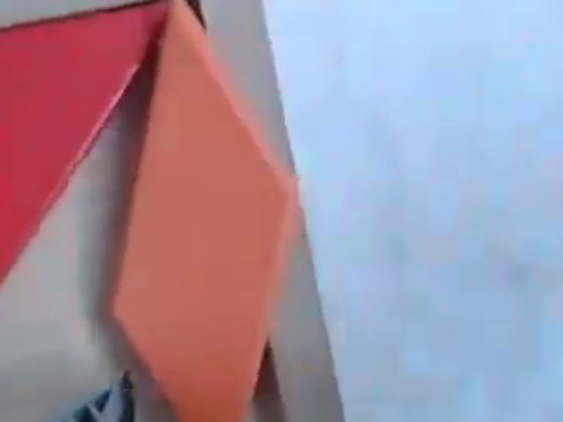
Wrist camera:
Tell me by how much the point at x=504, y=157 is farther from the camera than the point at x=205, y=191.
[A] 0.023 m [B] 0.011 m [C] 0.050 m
[A]

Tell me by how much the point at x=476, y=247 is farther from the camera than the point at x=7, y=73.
0.023 m.

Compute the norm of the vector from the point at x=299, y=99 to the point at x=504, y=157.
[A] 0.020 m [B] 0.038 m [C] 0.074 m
[B]

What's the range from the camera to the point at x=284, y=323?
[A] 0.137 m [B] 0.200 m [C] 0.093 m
[A]

